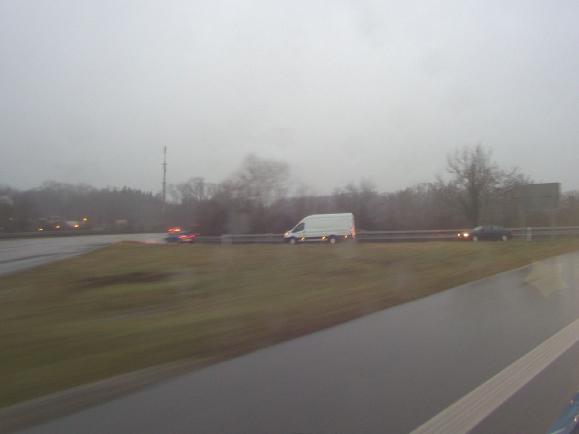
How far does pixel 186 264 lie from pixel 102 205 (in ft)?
87.7

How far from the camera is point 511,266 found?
10.8 meters

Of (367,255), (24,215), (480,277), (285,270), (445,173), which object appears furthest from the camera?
(24,215)

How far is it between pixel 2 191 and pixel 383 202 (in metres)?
50.8

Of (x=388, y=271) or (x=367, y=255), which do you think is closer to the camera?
(x=388, y=271)

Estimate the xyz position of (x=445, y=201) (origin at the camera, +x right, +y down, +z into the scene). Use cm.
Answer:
(1974, -184, 4471)

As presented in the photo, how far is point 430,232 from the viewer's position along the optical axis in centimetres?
3757

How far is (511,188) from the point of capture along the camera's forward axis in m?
38.2

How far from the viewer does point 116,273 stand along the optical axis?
1218 cm

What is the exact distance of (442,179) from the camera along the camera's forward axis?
43.8 meters

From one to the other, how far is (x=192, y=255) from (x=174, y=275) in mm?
6861

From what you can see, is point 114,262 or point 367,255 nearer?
point 367,255

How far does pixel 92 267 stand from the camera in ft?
49.7

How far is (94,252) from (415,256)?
893 inches

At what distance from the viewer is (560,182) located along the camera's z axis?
2300 centimetres

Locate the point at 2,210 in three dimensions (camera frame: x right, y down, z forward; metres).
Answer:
(-38.38, -0.81, 49.54)

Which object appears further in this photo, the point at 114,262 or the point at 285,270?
the point at 114,262

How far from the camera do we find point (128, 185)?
1474 inches

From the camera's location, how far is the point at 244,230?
46.0 m

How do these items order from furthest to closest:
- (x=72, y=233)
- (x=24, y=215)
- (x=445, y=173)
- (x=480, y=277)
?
(x=72, y=233) > (x=24, y=215) > (x=445, y=173) > (x=480, y=277)

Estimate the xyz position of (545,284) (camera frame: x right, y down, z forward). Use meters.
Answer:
(5.70, 1.45, 7.81)

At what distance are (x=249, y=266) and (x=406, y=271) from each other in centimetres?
514

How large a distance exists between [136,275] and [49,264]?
856cm
